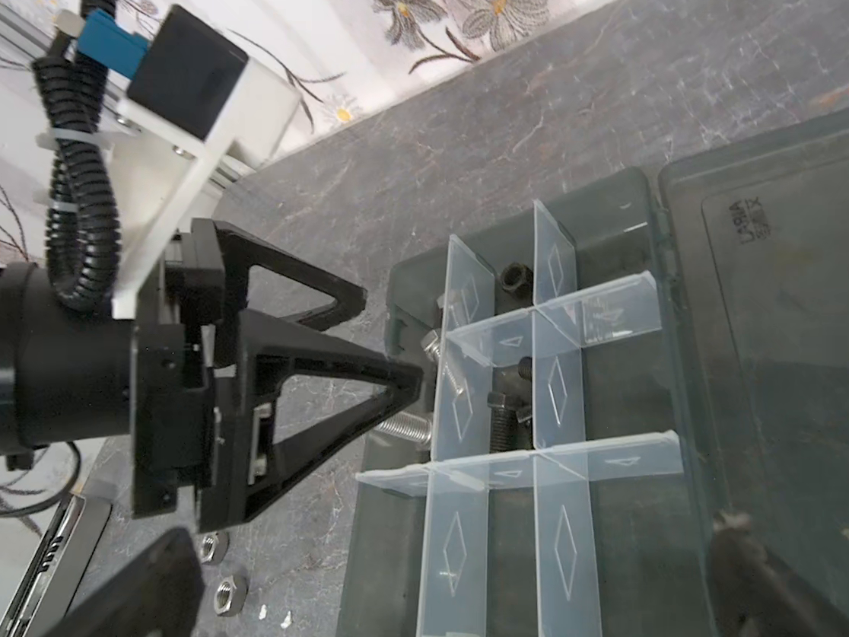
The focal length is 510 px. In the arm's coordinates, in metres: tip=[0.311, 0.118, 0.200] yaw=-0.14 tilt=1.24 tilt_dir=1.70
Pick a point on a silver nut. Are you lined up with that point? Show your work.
Silver nut: at (232, 588)
Going straight down, the gripper lands at: (682, 636)
Error right in the picture: about -0.344 m
Error up in the picture: about 0.049 m
Picture right, in the arm's axes = (cos(yaw), sin(yaw)) = (cos(-0.14), sin(-0.14)) = (0.990, -0.140)
Picture up, in the arm's axes = (-sin(yaw), cos(yaw)) = (0.140, 0.990)
Move = error right * picture right + error up * picture up = -0.344 * (0.990, -0.140) + 0.049 * (0.140, 0.990) = (-0.334, 0.097) m
New position = tip + move = (0.311, 0.118) + (-0.334, 0.097) = (-0.023, 0.215) m
Distance to move = sqrt((-0.334)^2 + 0.097^2) = 0.348 m
Lined up (within 0.02 m)? 0.348 >= 0.02, so no
